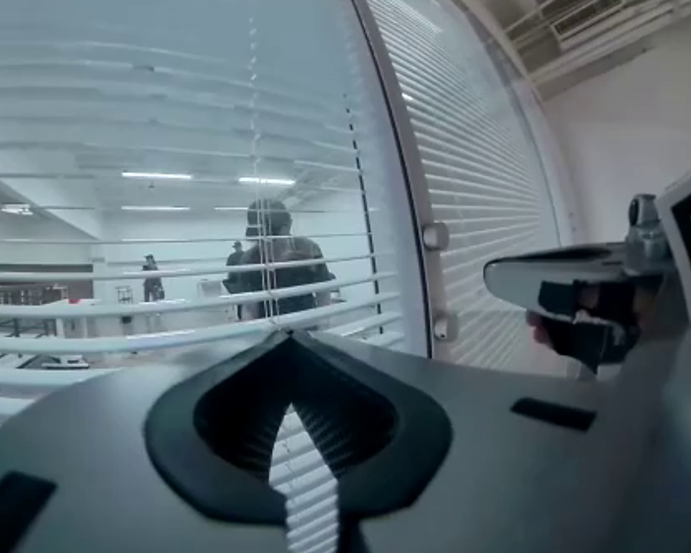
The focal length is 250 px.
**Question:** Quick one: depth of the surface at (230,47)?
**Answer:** Around 5.8 inches

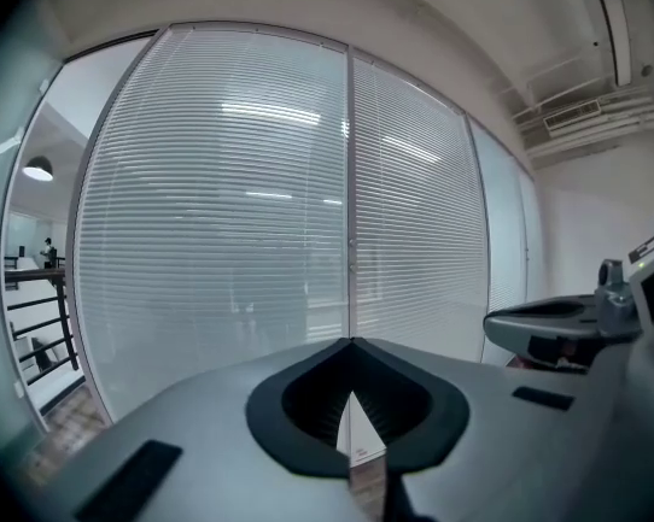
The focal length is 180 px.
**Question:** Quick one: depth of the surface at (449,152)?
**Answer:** Around 34.8 inches

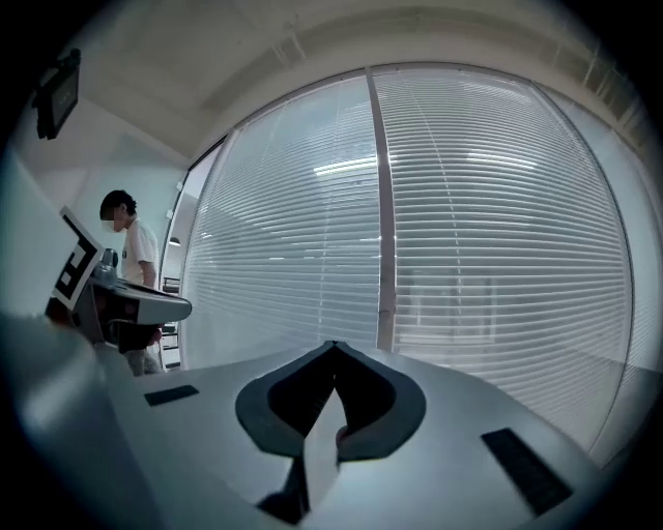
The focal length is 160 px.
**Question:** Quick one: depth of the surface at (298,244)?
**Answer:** Around 18.0 inches

